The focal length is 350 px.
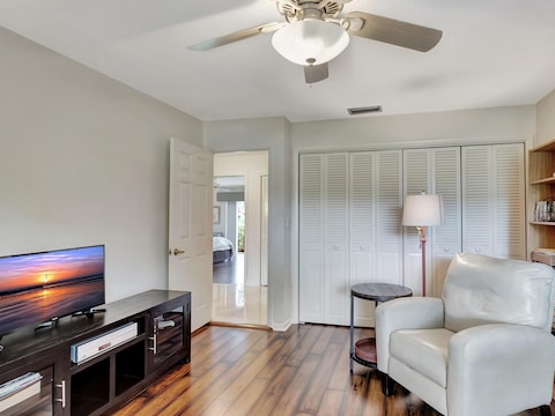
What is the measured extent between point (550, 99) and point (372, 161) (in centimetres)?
167

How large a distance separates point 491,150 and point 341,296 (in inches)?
85.8

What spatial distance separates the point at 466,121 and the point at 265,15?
2.46 m

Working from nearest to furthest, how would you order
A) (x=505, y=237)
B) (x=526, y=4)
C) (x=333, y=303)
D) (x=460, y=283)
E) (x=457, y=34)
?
(x=526, y=4)
(x=457, y=34)
(x=460, y=283)
(x=505, y=237)
(x=333, y=303)

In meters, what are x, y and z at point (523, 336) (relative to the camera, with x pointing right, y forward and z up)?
(1.36, 1.78, -0.71)

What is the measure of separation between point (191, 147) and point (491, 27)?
108 inches

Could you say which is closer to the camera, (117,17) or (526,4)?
(526,4)

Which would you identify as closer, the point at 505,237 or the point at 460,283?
the point at 460,283

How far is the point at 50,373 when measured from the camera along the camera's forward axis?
1.93 metres

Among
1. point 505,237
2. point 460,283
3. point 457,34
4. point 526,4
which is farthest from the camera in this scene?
point 505,237

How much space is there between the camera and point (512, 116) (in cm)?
321

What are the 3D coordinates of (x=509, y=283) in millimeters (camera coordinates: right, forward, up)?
(1475, 2060, -481)

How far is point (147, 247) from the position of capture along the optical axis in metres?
3.25

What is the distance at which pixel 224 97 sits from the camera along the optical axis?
3265mm

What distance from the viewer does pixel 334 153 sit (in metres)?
3.86

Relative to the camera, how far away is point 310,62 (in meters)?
1.55

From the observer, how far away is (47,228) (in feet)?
7.94

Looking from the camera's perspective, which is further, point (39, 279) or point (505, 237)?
point (505, 237)

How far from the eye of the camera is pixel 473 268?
7.60ft

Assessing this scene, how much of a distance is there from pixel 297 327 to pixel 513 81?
3108 mm

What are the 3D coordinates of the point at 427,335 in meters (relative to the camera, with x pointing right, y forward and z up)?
(0.97, 2.13, -0.82)

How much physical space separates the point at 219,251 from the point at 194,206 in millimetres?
5359

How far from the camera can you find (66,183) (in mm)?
2548
